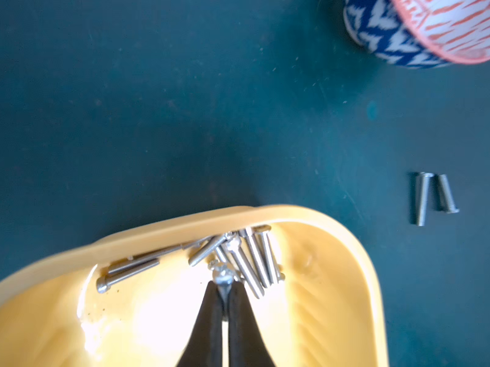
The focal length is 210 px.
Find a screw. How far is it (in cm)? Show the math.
Location: (451, 208)
Opposite edges: (438, 174), (453, 212)
Size in the image = sqrt((453 - 438)**2 + (212 - 174)**2) = 41 px
Physical size ~ 3.3 cm
Distance = focal length * physical size / size in the image = 210 * 3.3 / 41 = 16.9 cm
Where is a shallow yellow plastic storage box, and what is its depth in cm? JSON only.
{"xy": [43, 320], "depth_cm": 9.7}
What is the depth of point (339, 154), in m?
0.151
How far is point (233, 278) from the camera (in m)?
0.095
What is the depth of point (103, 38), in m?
0.116
